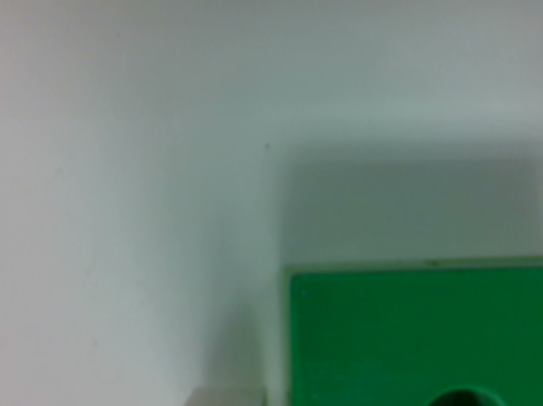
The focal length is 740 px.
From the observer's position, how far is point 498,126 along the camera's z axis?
0.497ft

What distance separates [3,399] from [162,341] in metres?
0.032

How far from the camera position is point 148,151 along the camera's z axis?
0.485 feet

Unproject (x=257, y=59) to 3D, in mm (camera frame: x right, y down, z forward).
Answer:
(-3, -29, 149)

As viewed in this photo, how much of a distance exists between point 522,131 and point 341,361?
65 millimetres

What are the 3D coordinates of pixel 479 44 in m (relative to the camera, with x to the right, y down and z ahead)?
(0.043, -0.032, 0.151)

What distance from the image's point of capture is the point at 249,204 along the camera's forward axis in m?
0.149

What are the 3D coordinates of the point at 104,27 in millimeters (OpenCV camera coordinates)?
(-32, -34, 147)

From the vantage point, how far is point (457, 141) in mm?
151

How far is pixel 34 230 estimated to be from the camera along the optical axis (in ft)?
0.482

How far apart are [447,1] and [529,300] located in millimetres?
65

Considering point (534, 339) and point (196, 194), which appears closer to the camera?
point (534, 339)

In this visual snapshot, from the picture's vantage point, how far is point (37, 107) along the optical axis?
0.481ft

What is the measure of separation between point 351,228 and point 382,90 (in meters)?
0.029

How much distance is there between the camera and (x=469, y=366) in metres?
0.121

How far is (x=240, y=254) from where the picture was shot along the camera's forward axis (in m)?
0.149

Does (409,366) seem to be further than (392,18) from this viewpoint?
No

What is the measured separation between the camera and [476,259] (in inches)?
5.90

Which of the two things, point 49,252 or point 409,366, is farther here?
point 49,252

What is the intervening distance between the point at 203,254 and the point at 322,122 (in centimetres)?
3.6

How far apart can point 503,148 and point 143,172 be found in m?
0.073
